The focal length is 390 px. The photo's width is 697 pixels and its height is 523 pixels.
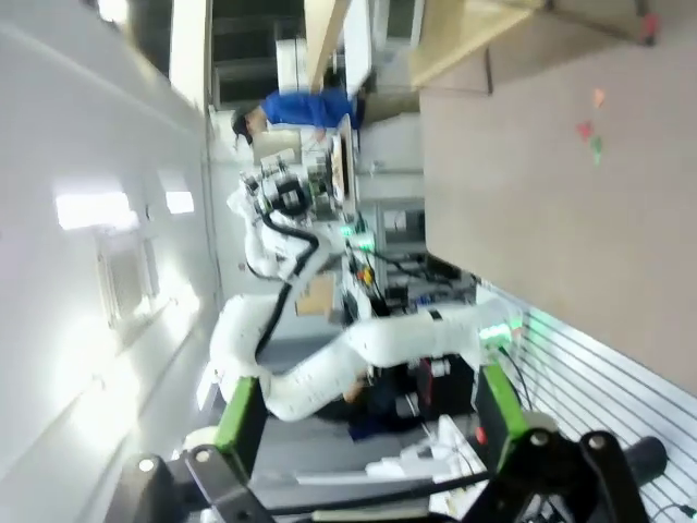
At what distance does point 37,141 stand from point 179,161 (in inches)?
98.52

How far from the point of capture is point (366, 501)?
549mm

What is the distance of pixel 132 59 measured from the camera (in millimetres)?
2812

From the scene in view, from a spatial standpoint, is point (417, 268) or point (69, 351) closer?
point (69, 351)

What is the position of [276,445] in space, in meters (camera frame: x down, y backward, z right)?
(1.883, -3.842, -0.782)

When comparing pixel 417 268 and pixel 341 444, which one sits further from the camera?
pixel 341 444

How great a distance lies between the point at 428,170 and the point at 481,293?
377 millimetres

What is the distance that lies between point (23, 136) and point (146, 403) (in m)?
2.315

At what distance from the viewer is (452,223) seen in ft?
3.039

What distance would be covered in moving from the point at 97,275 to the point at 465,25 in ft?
9.141

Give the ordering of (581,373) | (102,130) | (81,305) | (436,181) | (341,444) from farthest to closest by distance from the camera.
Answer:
(341,444)
(102,130)
(81,305)
(436,181)
(581,373)

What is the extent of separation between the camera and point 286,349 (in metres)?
5.351

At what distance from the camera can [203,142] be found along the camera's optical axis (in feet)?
16.650

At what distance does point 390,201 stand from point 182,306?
2794 mm

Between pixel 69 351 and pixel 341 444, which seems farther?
pixel 341 444

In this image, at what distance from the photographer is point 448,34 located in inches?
17.67

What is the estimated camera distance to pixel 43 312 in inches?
67.99

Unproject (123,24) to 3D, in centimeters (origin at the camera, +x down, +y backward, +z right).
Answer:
(-297.0, -353.1, -274.8)

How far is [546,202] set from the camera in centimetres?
54.6

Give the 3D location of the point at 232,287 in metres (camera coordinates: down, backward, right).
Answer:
(0.281, -5.746, -1.769)

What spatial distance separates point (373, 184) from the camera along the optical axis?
2.748 meters

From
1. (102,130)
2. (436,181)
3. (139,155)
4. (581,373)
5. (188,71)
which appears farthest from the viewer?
(188,71)

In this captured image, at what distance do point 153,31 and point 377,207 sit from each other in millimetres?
4117
